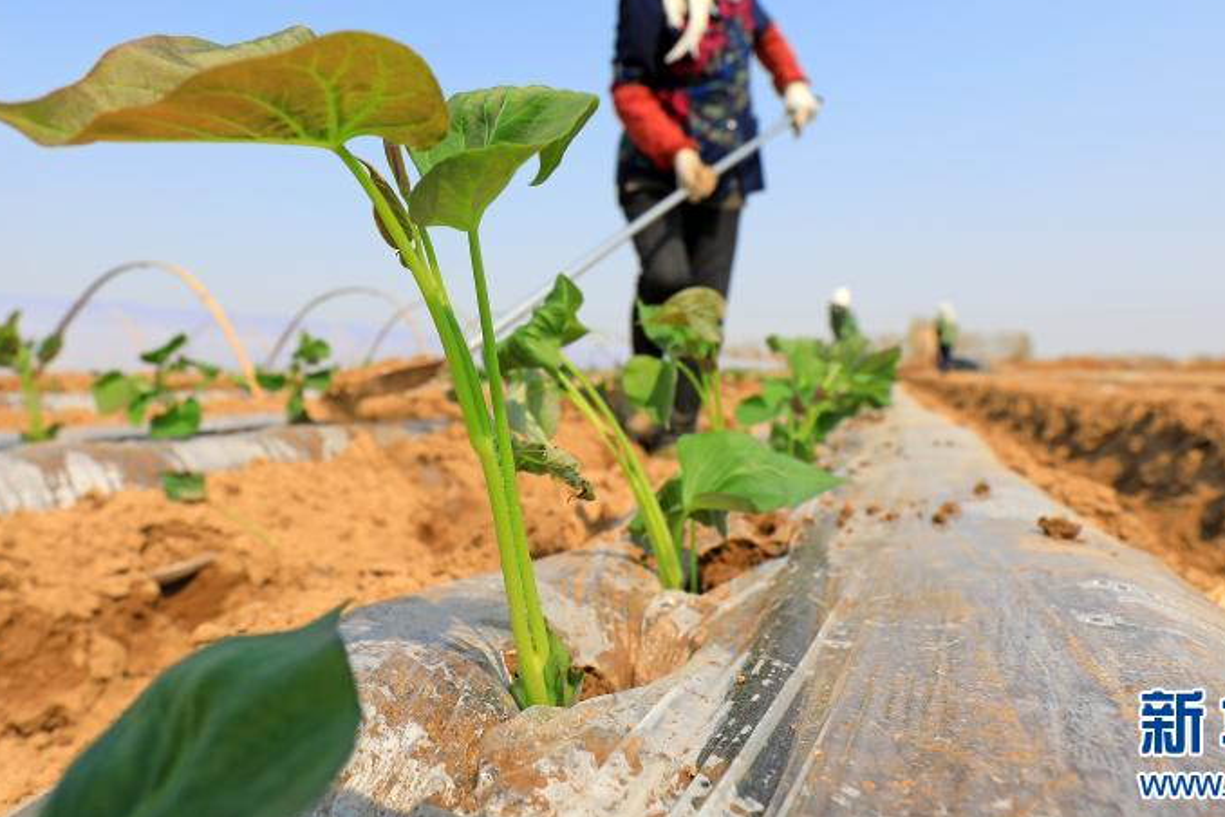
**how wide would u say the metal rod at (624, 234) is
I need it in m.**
about 0.03 m

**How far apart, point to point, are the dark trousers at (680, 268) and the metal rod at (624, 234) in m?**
about 0.26 m

